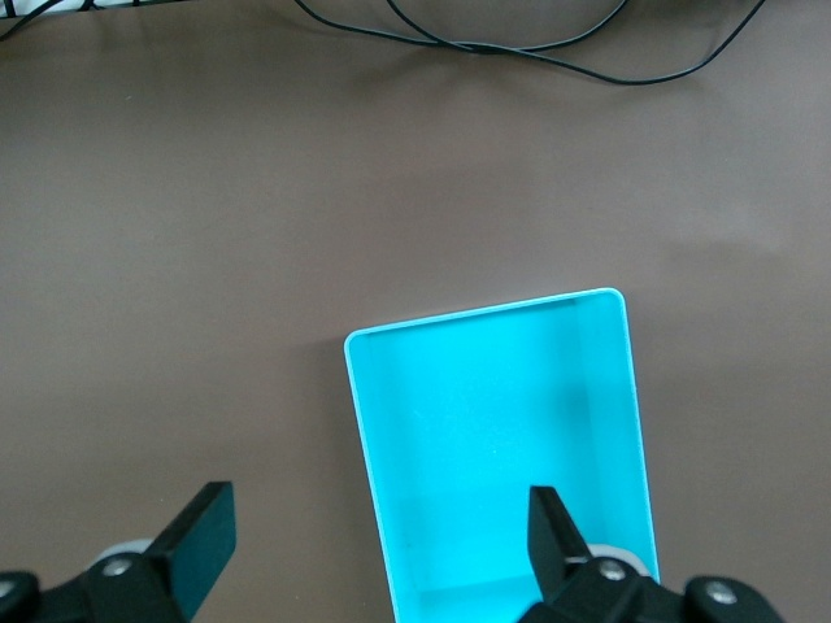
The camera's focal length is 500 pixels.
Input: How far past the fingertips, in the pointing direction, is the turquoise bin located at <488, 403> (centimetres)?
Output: 35.7 cm
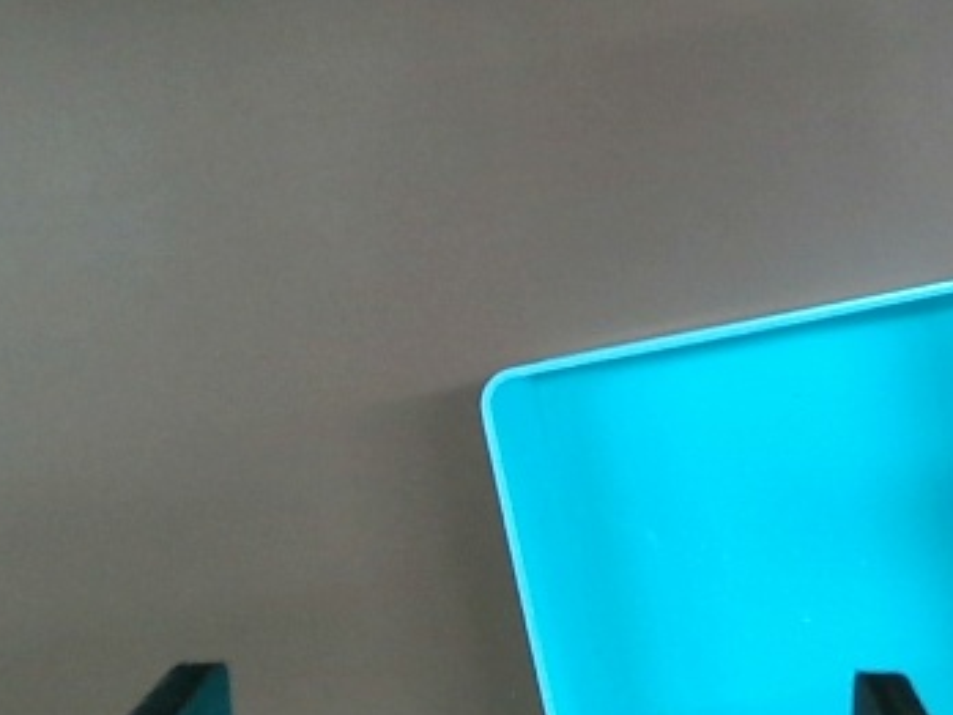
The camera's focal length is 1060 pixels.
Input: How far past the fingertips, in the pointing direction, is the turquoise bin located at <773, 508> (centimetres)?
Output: 35.4 cm
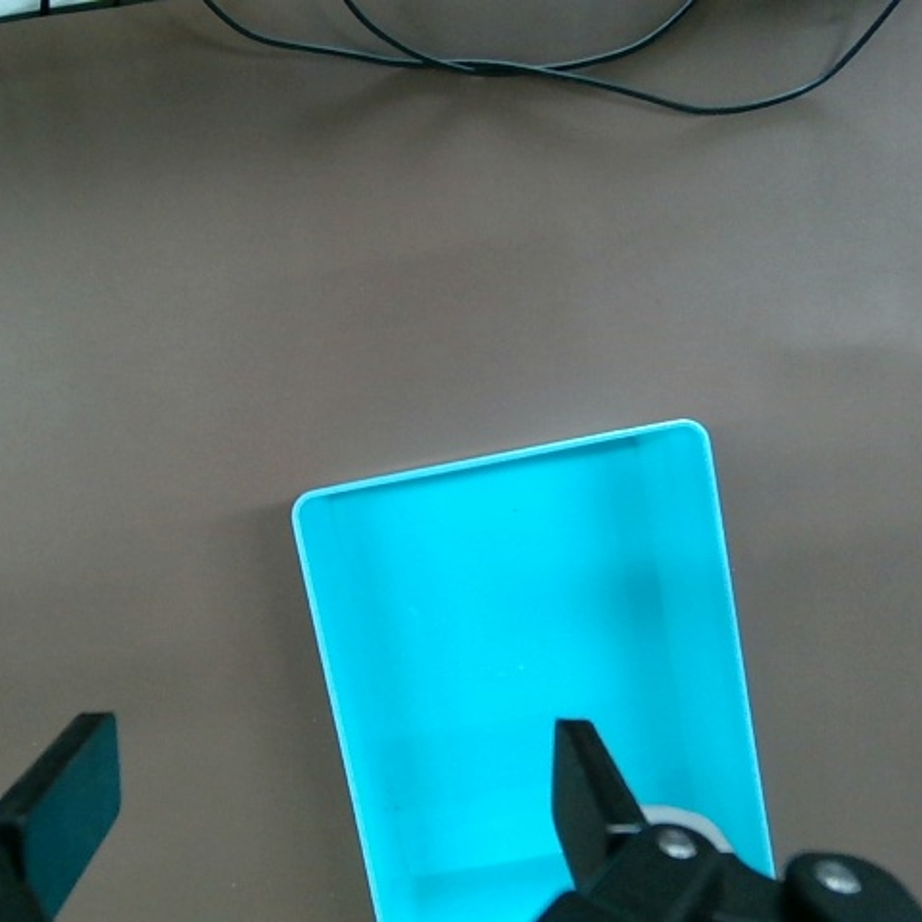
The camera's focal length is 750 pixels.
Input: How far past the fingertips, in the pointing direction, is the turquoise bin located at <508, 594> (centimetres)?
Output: 35.3 cm
